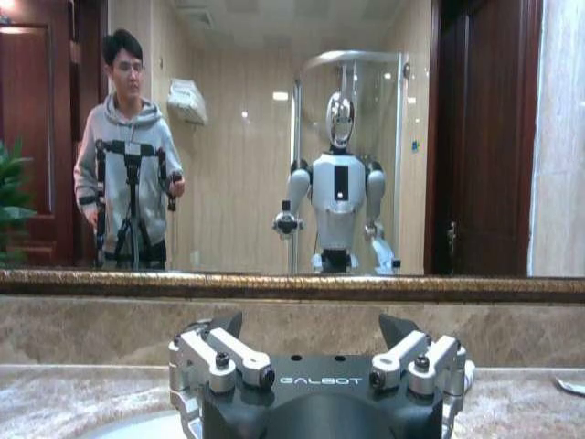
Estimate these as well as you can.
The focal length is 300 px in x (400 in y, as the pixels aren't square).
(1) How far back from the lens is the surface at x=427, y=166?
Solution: The surface at x=427, y=166 sits about 1.964 m away.
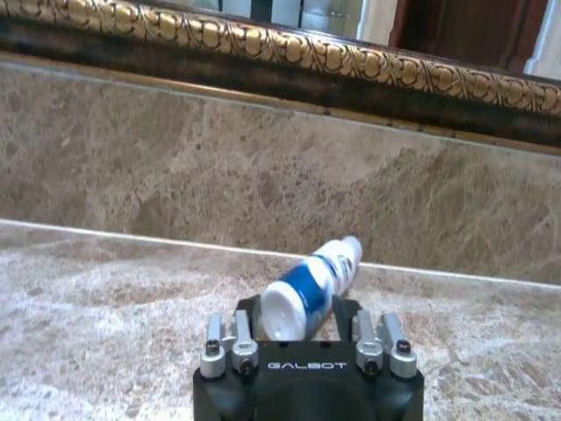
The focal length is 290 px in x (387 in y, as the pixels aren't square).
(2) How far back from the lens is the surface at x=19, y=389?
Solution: The surface at x=19, y=389 sits about 0.160 m away.
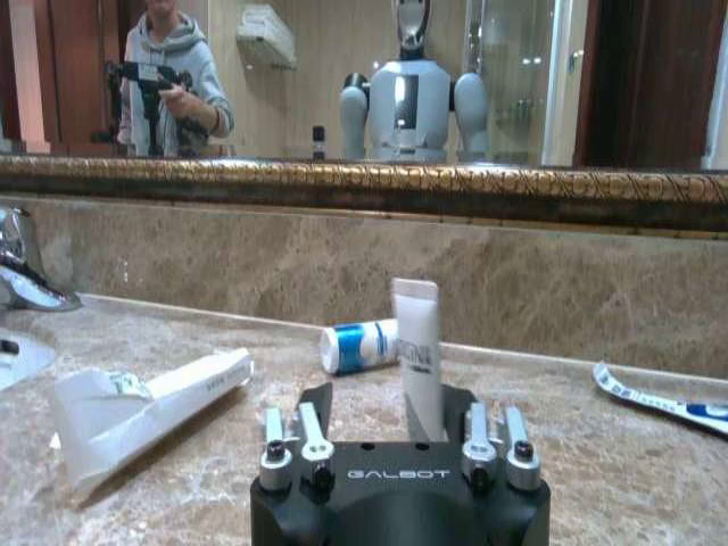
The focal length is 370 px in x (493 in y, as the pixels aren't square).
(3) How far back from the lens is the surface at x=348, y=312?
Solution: The surface at x=348, y=312 sits about 0.532 m away.
